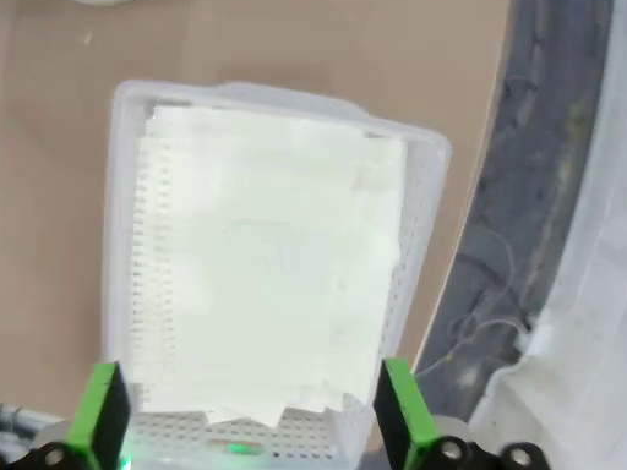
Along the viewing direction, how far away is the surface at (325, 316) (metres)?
0.344 m.
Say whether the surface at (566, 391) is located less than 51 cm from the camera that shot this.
No.
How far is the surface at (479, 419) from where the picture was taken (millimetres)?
1541 mm.
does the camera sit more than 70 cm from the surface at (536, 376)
Yes.
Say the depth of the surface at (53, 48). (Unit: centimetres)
28.1 cm.
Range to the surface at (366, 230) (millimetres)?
328 mm.
